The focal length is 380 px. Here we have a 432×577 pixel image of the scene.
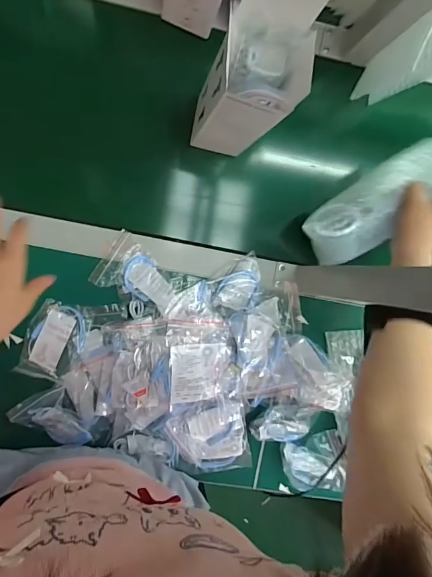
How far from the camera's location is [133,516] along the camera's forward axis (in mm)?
250

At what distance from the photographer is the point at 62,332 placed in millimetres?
491

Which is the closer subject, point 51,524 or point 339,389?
point 51,524

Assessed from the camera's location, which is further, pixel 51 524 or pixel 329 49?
pixel 329 49

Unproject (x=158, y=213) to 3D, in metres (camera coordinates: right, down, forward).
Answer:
(-0.139, -0.170, 0.834)

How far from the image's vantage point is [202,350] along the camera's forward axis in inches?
20.13

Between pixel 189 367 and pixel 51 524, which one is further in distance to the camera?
pixel 189 367

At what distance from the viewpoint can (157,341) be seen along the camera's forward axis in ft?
1.659

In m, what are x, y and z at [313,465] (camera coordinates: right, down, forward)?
(0.128, 0.250, 0.576)

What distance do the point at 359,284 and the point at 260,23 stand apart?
0.377m

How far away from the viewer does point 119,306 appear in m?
0.518

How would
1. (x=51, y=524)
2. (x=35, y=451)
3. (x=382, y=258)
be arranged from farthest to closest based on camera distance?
1. (x=382, y=258)
2. (x=35, y=451)
3. (x=51, y=524)

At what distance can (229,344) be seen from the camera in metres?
0.536

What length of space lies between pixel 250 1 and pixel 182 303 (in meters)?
0.348

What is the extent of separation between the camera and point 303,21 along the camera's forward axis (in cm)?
36.6

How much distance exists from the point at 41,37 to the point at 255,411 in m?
0.714

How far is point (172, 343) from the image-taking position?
1.591 feet

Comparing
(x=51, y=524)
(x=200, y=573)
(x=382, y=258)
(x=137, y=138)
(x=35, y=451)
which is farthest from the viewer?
(x=137, y=138)

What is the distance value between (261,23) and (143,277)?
1.032 ft

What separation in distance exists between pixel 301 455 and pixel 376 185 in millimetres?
387

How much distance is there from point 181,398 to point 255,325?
0.141m

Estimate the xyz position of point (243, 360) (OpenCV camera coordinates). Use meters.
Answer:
(0.029, 0.097, 0.533)

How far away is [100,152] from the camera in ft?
2.471
